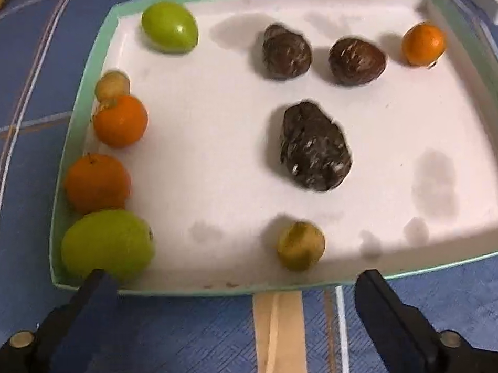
[request] Would light from a torch held at the dark wrinkled fruit near (314, 152) have to travel right or left across the picture to reach the orange near (96, 182)?
[A] right [B] left
[reply] B
[request] If the green fruit near (113, 242) were mistakenly moved to exactly where the dark wrinkled fruit near (314, 152) is, would it shift to the left or right?
[A] left [B] right
[reply] B
[request] Using the usual image convention with the origin at the top-left corner, which has a smaller row index: the dark wrinkled fruit near (314, 152) or the green fruit near (113, 242)?
[A] the dark wrinkled fruit [B] the green fruit
[reply] A
[request] Suppose the image is mirrored across its vertical midline. Is the orange near (96, 182) then right or left of centre?
[A] left [B] right
[reply] B
[request] If you push the green fruit near (113, 242) toward the centre of the photo, on which side of it are you, right or left?
[A] left [B] right
[reply] A
